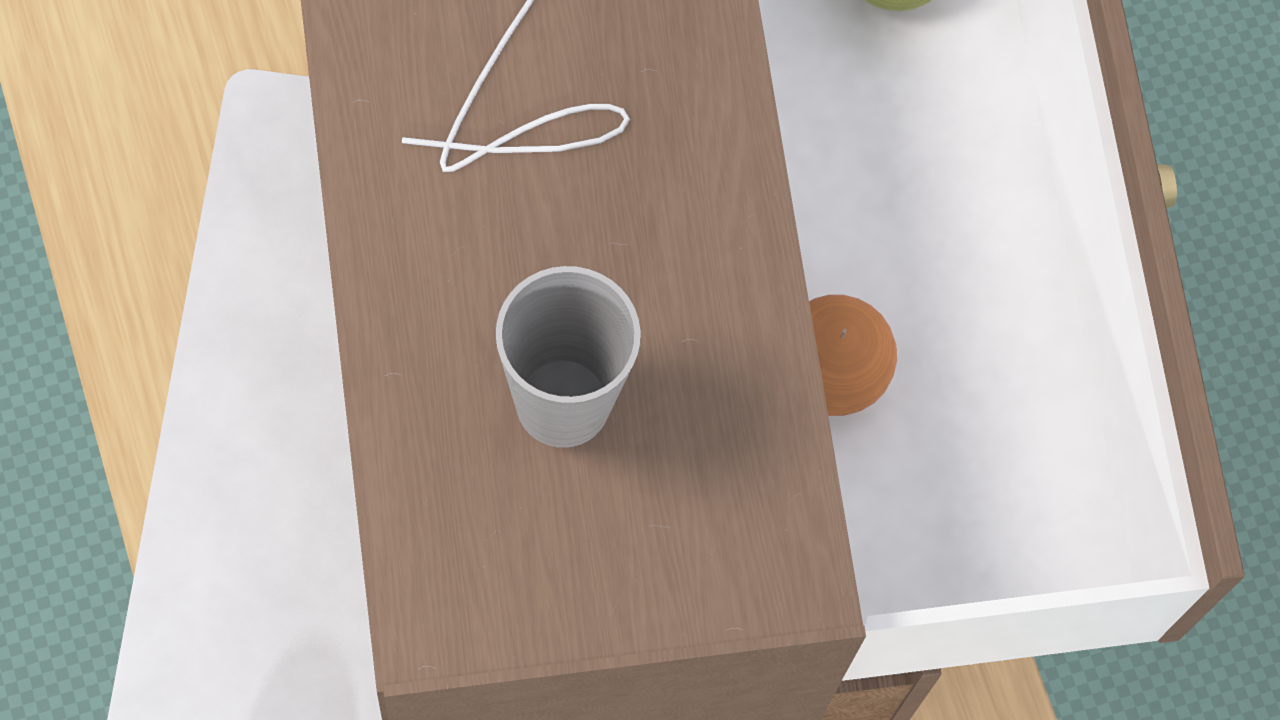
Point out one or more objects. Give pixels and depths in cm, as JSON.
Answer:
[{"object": "cup", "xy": [566, 351], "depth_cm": 145.2}]

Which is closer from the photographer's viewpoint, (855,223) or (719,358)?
(719,358)

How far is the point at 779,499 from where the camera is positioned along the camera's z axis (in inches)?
57.01

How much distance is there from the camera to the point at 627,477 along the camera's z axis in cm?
144.8

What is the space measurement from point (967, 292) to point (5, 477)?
133.7 centimetres

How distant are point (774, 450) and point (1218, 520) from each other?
0.780 ft

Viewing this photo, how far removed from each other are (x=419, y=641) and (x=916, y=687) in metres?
0.346

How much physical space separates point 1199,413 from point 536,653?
378 mm

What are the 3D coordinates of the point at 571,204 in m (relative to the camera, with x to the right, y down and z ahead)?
(-0.037, -0.084, 1.496)

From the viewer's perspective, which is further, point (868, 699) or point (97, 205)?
point (97, 205)

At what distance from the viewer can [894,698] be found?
1654mm

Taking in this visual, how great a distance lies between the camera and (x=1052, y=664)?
8.854 ft

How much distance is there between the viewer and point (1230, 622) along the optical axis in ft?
8.928

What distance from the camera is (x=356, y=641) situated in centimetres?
174.2

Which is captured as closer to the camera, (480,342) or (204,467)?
(480,342)

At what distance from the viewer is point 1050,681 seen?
8.835 feet

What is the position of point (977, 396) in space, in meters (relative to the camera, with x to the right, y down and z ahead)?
(0.199, 0.022, 1.638)

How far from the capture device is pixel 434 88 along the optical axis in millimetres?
1514
